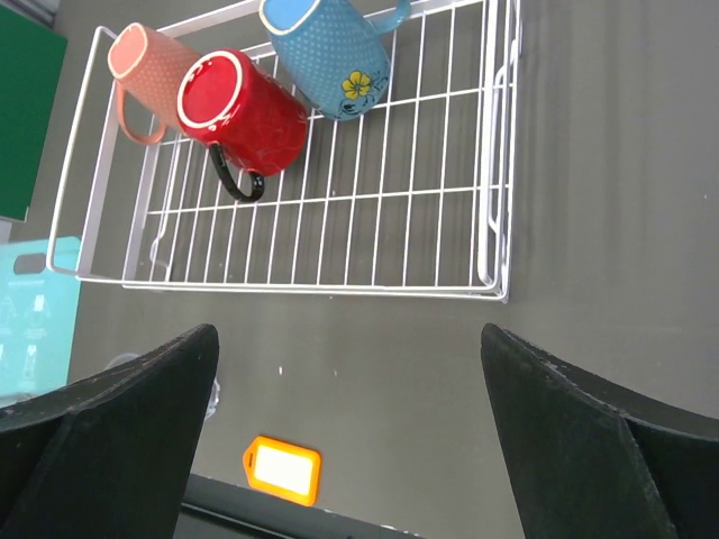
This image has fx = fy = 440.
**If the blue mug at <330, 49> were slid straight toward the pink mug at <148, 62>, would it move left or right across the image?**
left

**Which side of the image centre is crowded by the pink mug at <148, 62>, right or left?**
left

